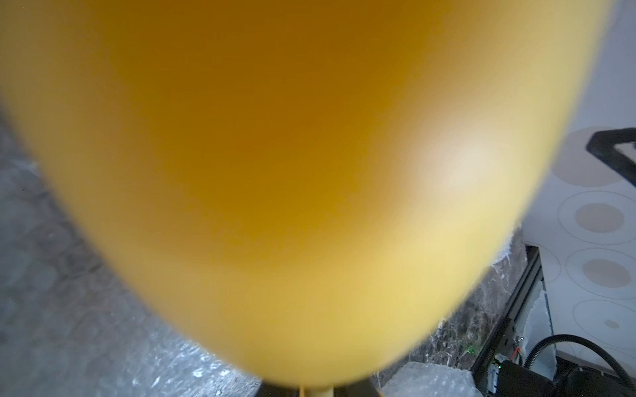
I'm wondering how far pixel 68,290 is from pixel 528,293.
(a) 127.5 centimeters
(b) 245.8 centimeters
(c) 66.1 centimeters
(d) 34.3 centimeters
(c)
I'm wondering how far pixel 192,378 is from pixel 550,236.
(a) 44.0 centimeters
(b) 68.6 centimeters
(b)
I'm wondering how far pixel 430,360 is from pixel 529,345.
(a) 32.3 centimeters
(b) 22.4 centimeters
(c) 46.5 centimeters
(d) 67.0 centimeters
(a)
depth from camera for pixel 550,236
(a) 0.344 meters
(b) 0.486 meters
(b)
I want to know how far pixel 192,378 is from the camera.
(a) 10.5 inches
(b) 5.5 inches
(b)
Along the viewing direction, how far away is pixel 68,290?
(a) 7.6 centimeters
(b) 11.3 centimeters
(b)
